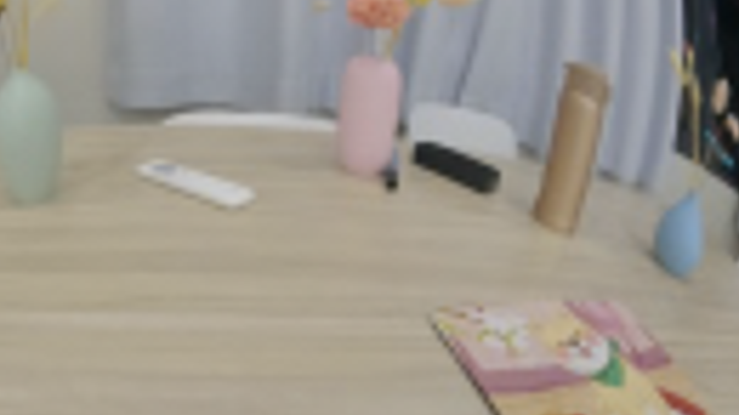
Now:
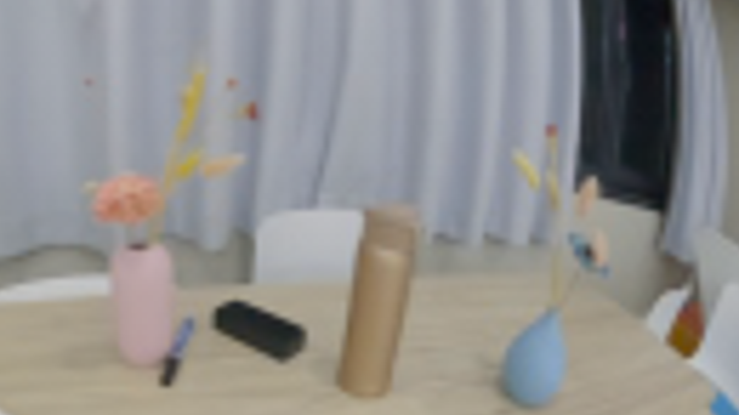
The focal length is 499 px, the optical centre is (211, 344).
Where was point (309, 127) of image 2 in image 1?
[458, 31]
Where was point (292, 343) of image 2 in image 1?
[490, 181]
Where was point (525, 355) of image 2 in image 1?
[676, 225]
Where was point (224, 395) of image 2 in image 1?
[445, 205]
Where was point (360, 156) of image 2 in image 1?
[501, 66]
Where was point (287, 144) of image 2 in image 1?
[440, 40]
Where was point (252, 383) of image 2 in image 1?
[466, 203]
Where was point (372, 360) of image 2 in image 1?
[569, 197]
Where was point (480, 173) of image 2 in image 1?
hidden
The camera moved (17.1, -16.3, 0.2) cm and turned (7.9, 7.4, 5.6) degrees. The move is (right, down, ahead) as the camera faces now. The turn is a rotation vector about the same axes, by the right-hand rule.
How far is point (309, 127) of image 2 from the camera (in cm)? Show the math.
Match in image 1: (458, 31)
Lens distortion: too large to triangulate
Estimated depth ≈ 107.7 cm
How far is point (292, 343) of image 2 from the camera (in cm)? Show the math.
Match in image 1: (490, 181)
Lens distortion: too large to triangulate
Estimated depth ≈ 61.0 cm
